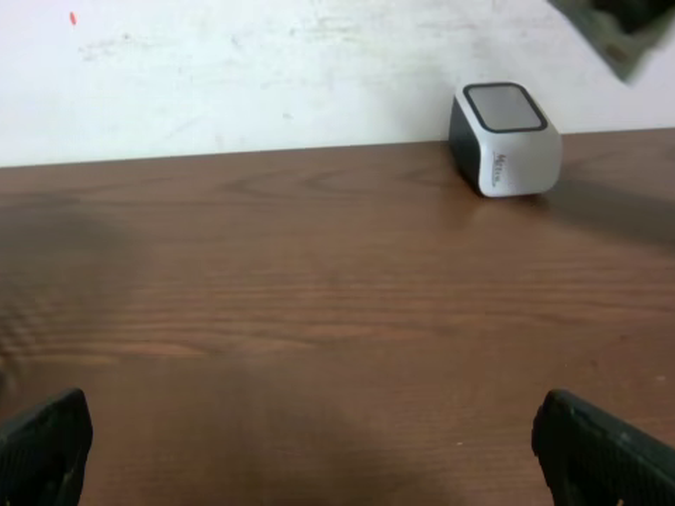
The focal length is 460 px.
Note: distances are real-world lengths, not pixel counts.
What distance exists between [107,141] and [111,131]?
0.01 m

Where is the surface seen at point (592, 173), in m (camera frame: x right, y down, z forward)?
(0.291, -0.091, 0.539)

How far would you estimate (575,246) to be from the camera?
0.42m

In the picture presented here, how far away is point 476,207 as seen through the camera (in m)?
0.47

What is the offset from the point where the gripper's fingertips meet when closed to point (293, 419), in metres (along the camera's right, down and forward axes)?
(-0.019, 0.065, 0.174)

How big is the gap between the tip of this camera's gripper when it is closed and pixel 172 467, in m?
0.19

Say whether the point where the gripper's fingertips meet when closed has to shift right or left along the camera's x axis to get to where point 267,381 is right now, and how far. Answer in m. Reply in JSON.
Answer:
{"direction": "left", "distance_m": 0.038}

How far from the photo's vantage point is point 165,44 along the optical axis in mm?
500

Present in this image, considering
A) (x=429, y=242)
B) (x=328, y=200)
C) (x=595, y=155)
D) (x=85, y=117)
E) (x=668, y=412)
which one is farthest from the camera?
(x=595, y=155)

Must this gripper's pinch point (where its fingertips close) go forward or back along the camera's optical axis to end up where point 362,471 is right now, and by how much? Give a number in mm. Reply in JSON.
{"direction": "forward", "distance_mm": 150}

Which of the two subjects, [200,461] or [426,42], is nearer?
[200,461]

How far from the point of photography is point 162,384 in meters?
0.29

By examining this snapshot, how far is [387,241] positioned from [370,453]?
211 mm

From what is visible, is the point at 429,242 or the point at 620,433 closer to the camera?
the point at 620,433

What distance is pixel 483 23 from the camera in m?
0.54

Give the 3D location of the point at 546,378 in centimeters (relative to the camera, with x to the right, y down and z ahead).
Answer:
(13.3, 8.0, 29.9)

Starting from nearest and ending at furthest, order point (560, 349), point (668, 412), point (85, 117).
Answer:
point (668, 412) < point (560, 349) < point (85, 117)

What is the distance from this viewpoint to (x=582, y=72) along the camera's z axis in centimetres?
59.8

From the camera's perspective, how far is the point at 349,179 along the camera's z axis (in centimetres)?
52.2

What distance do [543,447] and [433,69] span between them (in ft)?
1.78

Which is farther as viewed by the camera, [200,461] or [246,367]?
[246,367]

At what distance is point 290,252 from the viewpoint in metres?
0.41

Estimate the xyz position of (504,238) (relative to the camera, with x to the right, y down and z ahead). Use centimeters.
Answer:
(15.2, -1.4, 42.9)

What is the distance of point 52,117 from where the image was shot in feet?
1.71

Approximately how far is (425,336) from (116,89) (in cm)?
45.0

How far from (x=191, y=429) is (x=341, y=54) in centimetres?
44.5

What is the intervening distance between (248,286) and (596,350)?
256 mm
